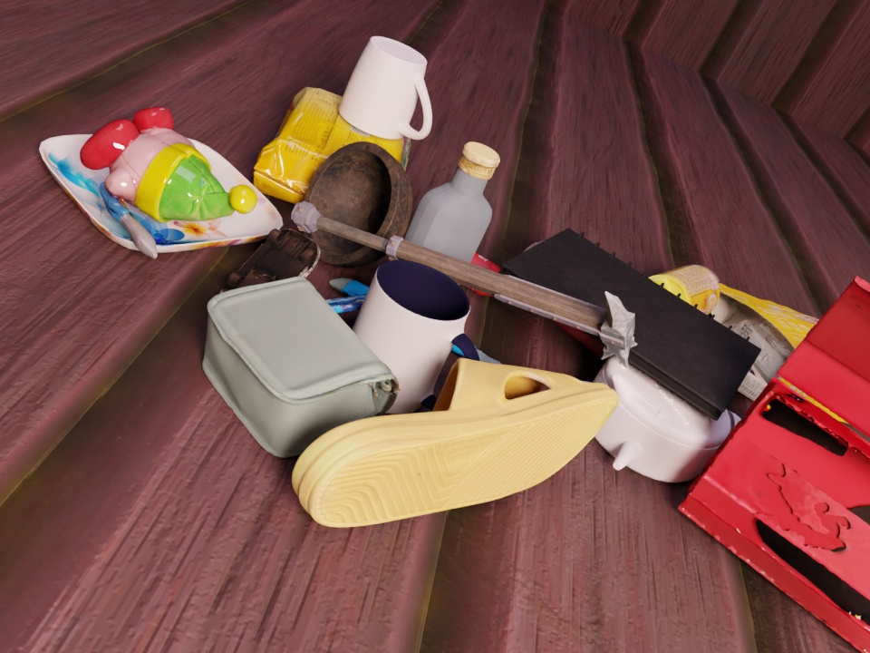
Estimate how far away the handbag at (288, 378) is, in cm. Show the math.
Opposite edges: (224, 291), (334, 427)
Actual size ≈ 12.9 cm
Size in the image = √((334 − 224)² + (427 − 291)²) = 175 px
Focal length ≈ 830 px
Distance = focal length × actual size / size in the image = 830 × 12.9 / 175 = 61.2 cm
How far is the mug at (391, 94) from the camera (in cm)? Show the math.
Opposite edges: (385, 36), (385, 139)
Actual size ≈ 11.5 cm
Size in the image = 139 − 36 = 103 px
Distance = focal length × actual size / size in the image = 830 × 11.5 / 103 = 92.7 cm
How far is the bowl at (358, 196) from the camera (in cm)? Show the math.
Opposite edges: (358, 142), (358, 266)
Actual size ≈ 12.1 cm
Size in the image = 266 − 142 = 124 px
Distance = focal length × actual size / size in the image = 830 × 12.1 / 124 = 81.0 cm
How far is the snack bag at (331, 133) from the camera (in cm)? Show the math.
Opposite edges: (295, 95), (405, 163)
Actual size ≈ 14.6 cm
Size in the image = √((405 − 295)² + (163 − 95)²) = 129 px
Distance = focal length × actual size / size in the image = 830 × 14.6 / 129 = 93.9 cm
